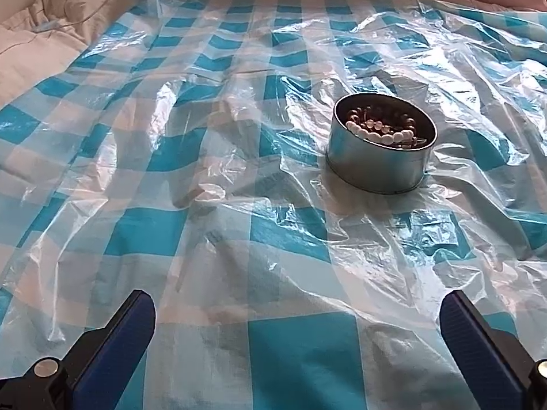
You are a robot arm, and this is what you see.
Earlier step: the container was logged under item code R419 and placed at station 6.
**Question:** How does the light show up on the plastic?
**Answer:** Bright, glossy reflections along the creases

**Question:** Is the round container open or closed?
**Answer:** It is open at the top, so its contents can be seen.

**Question:** Which is at a greater distance from the camera, the round metal tin at 379,166 or the blue-and-white checked plastic sheet at 310,367?
**Answer:** The round metal tin.

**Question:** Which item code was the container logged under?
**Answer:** The container was logged under item code R419.

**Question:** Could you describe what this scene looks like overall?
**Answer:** A shiny, wrinkled plastic sheet with blue and white checks covers the surface, with some beige fabric visible at the far left. A round silver-coloured container holding small brownish and white bead-like items sits on it towards the right. Two dark gripper fingers reach in from the bottom corners.

**Question:** Please work out how wide the round metal tin at 379,166 is. (Unit: m)
**Answer:** 0.089 metres.

